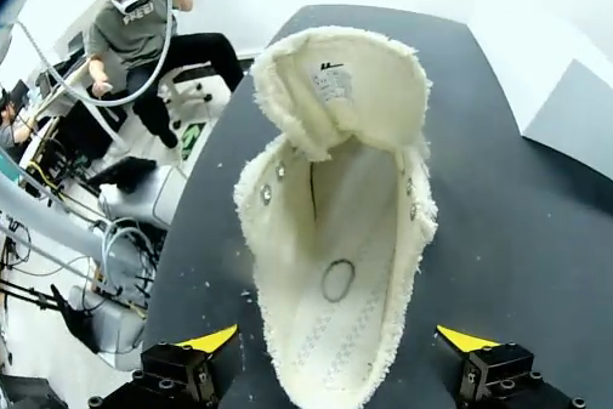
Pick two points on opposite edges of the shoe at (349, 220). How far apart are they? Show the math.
True size ≈ 8.6 cm
Endpoints: (242, 227), (435, 216)
Apparent size = √((435 - 242)² + (227 - 216)²) = 193 px
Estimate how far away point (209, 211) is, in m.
0.22
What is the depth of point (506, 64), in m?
0.26
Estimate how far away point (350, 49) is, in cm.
10.0
